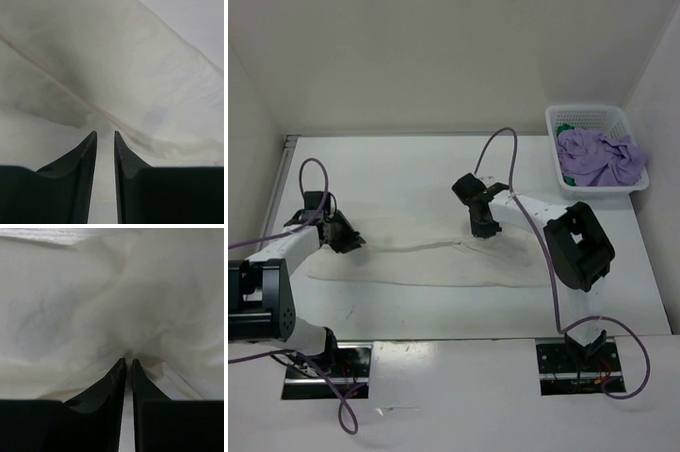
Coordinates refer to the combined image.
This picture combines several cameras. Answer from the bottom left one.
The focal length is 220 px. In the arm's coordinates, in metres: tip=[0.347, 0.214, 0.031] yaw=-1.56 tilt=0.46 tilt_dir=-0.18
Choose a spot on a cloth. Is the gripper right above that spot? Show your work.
Cloth: pixel (154, 298)
Going straight down, the gripper lands at: (128, 359)
Offset right in the picture ≈ 0.017 m
Offset up in the picture ≈ 0.044 m
Picture right, in the arm's axes = (cos(yaw), sin(yaw)) = (cos(-1.56), sin(-1.56)) = (0.011, -1.000)
Picture up, in the arm's axes = (-sin(yaw), cos(yaw)) = (1.000, 0.011)
Move = offset right × picture right + offset up × picture up = 0.017 × (0.011, -1.000) + 0.044 × (1.000, 0.011) = (0.044, -0.017) m
Target = tip + move = (0.347, 0.214) + (0.044, -0.017) = (0.391, 0.197) m
Distance to move = √(0.044² + (-0.017)²) = 0.047 m
Lined up (within 0.02 m)? 0.047 ≥ 0.02, so no
